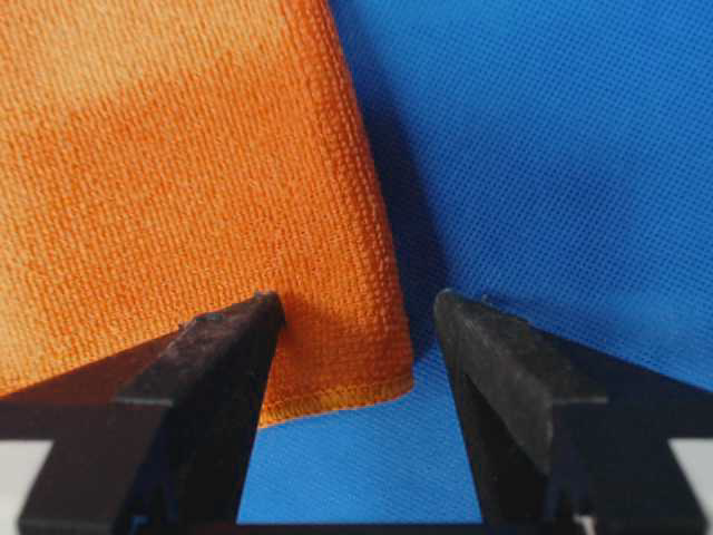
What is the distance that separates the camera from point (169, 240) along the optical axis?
0.521 ft

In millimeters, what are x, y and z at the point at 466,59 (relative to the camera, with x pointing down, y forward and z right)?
(-50, 165, 26)

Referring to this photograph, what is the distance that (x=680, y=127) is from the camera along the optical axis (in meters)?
0.159

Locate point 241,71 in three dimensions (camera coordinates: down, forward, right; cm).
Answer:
(-4.4, 15.5, -2.4)

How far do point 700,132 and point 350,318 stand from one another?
8.8 cm

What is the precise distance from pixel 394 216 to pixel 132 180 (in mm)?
60

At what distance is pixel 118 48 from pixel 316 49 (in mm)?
44

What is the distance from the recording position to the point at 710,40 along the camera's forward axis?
6.16 inches

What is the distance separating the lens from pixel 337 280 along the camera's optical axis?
165 mm

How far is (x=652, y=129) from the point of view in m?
0.160

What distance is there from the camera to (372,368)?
6.71 inches

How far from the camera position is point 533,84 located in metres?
0.163

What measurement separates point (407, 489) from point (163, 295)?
7.5 centimetres

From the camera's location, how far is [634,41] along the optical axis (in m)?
0.159

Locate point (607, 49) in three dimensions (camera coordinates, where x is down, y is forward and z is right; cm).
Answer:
(-5.1, 16.0, 5.7)

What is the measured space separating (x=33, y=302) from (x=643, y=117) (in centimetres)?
14.2

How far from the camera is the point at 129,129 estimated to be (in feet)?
0.521

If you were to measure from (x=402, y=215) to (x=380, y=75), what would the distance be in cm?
3.3
